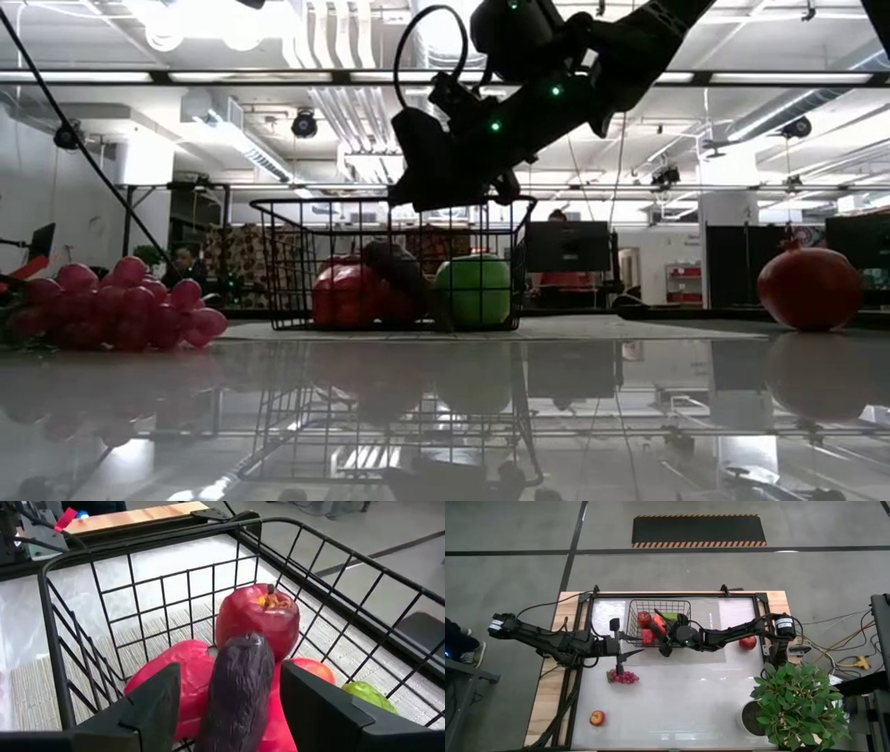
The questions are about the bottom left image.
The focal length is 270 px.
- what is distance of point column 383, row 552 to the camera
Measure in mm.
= 2456
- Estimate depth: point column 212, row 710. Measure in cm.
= 15.1
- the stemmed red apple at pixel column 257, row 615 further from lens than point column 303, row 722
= Yep
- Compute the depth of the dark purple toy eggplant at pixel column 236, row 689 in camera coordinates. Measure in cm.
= 15.0
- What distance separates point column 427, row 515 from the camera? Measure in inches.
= 129.0
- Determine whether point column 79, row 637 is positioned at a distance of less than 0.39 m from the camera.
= Yep
